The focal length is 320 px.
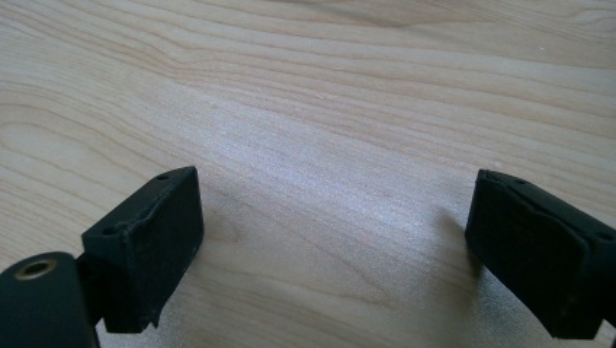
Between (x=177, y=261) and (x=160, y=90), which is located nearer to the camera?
(x=177, y=261)

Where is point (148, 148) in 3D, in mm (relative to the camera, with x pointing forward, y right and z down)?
(114, -57, -9)

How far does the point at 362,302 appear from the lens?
0.298 ft

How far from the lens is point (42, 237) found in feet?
0.325

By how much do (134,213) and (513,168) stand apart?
0.385 ft

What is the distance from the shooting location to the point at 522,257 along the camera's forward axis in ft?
0.230

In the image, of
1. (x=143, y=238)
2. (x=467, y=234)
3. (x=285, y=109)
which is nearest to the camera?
(x=143, y=238)

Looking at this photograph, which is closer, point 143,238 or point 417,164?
point 143,238

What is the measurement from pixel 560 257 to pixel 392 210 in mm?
48

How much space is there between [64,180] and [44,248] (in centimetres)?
2.3

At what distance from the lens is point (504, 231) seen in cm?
7.5

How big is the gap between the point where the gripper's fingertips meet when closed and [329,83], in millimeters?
46

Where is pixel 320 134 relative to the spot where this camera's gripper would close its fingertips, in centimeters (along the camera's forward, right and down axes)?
(0.4, -0.4, -2.1)

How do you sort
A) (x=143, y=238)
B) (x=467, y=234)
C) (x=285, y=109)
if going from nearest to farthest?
(x=143, y=238) → (x=467, y=234) → (x=285, y=109)

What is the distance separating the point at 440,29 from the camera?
14.2 centimetres

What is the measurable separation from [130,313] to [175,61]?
10.6 centimetres

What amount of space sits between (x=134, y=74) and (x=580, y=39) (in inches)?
7.62

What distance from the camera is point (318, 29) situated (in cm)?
14.1

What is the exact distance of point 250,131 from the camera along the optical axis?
11.7 cm

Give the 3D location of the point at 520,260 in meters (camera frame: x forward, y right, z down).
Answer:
(0.070, 0.048, 0.019)

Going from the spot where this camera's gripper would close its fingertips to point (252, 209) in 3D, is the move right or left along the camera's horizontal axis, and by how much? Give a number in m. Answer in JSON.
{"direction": "left", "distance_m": 0.027}

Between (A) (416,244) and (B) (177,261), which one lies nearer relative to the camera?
(B) (177,261)

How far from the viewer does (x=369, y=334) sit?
87 mm

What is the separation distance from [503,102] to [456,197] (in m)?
0.049

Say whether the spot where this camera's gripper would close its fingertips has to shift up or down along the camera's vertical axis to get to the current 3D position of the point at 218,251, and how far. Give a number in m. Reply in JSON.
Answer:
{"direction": "down", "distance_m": 0.017}

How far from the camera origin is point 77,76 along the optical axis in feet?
0.424

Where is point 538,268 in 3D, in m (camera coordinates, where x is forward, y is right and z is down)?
(0.066, 0.049, 0.020)
